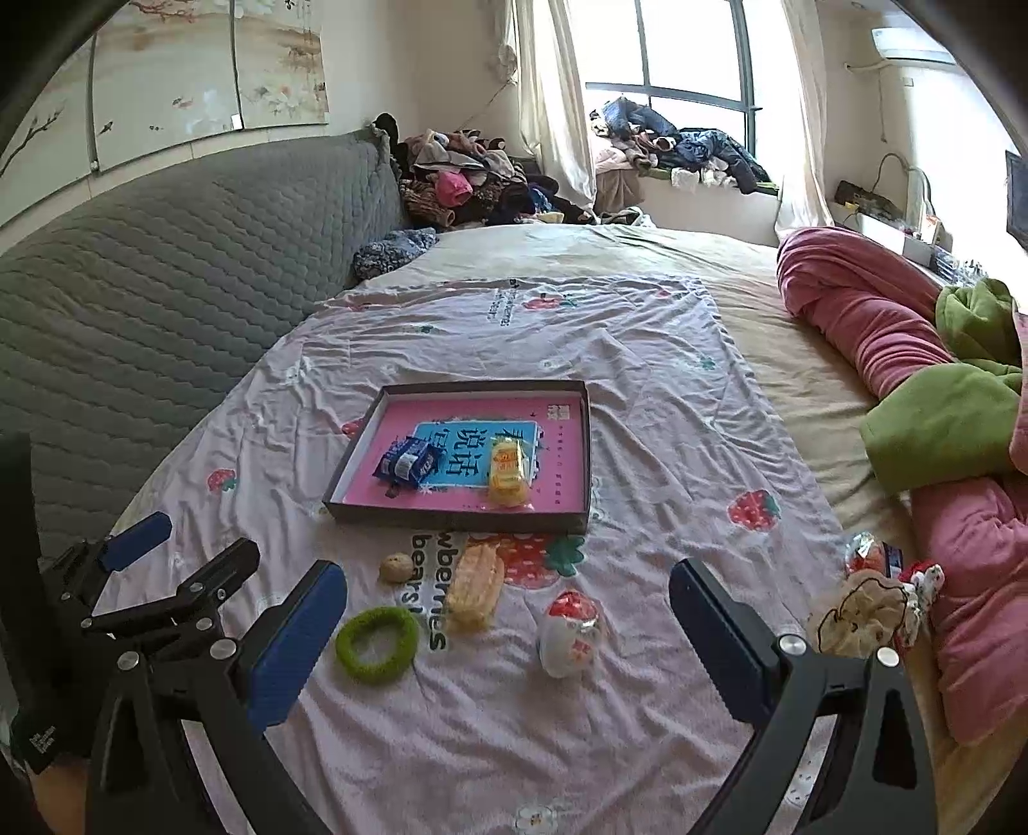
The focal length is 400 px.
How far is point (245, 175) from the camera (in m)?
0.693
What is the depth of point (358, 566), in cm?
38.7
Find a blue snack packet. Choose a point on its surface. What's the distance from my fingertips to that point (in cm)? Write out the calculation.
Where the fingertips would meet: at (513, 558), depth ≈ 12.9 cm
Blue snack packet: at (408, 459), depth ≈ 45.7 cm
Forward = object depth - fingertip depth = 45.7 - 12.9 = 32.8 cm
Right of the fingertips ≈ -12.1 cm
Down from the fingertips ≈ -2.4 cm
Total distance = sqrt(forward^2 + right^2 + down^2) = sqrt(32.8^2 + (-12.1)^2 + (-2.4)^2) = 35.0 cm
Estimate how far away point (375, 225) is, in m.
1.301
